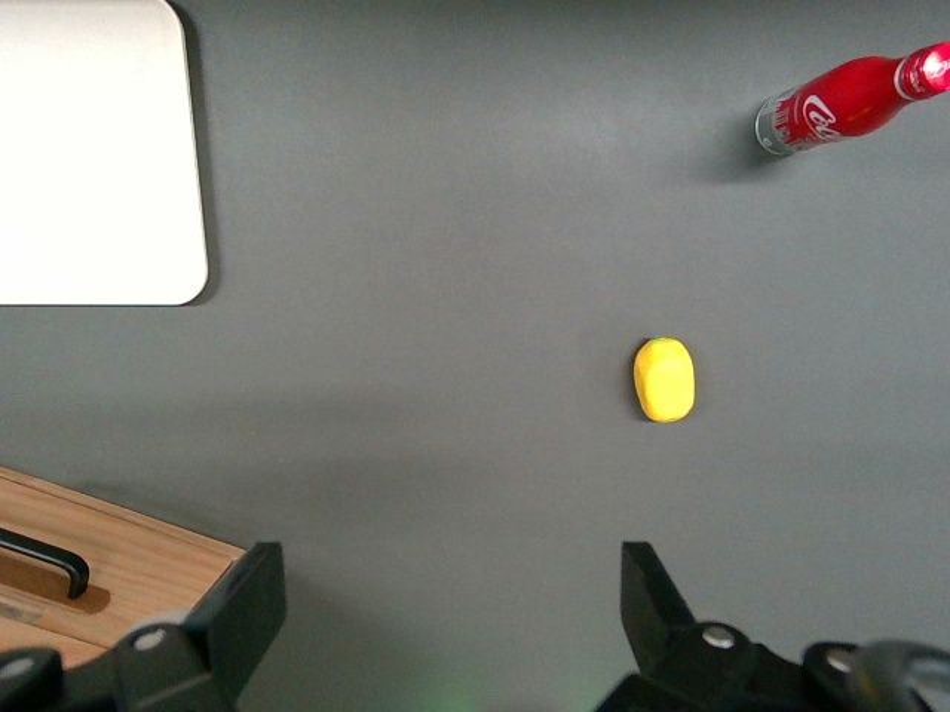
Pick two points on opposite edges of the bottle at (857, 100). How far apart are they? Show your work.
Actual span ≈ 5.0 cm
Edges: (841, 65), (872, 131)
Span in pixels = √((872 - 841)² + (131 - 65)²) = 73 px
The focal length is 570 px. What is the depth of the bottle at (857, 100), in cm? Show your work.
Depth = focal length × actual span / span in pixels = 570 × 5.0 / 73 = 39.0 cm
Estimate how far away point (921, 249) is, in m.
0.526
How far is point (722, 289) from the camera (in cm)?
53.3
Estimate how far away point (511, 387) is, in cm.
55.3
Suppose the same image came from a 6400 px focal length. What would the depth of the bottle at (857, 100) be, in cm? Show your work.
Depth = focal length × actual span / span in pixels = 6400 × 5.0 / 73 = 438.4 cm
